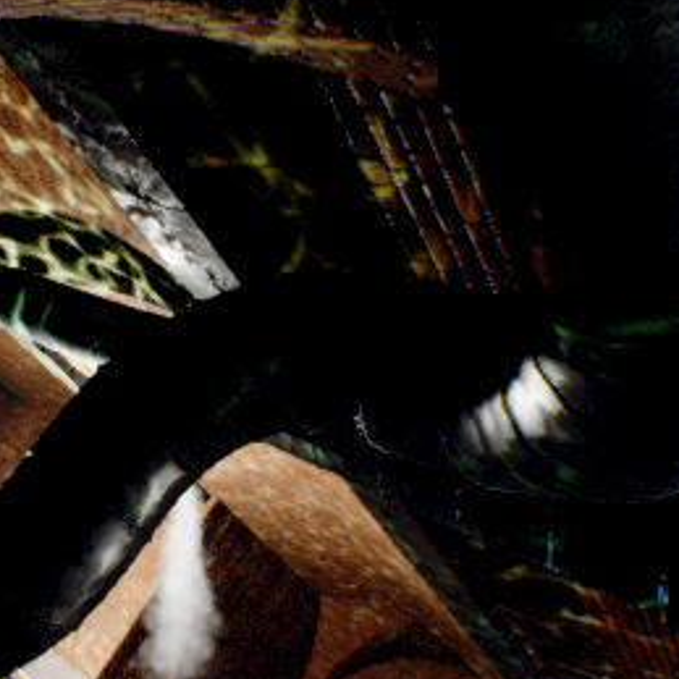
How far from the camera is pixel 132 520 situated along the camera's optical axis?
3154 millimetres

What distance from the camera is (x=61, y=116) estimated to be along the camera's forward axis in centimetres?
368

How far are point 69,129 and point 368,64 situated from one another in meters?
1.57

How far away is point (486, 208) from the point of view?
342 centimetres

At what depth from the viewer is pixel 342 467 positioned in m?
5.10

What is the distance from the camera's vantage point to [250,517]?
12.2m

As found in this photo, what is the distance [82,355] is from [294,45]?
4422 mm

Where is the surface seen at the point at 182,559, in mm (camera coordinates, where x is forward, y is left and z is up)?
(11627, 2269, -3150)

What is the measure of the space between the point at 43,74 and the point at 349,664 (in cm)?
1320

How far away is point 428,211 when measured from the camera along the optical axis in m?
3.54

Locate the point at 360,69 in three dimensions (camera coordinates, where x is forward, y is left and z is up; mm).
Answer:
(2974, -44, 912)

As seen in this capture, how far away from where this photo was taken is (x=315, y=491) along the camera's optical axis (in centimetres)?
946

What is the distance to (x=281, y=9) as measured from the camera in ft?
8.58

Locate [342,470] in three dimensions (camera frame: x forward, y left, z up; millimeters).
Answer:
(5119, 18, -795)

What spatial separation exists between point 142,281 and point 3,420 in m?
9.68

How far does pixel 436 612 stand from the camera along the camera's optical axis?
1108cm

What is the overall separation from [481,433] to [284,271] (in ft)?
6.30
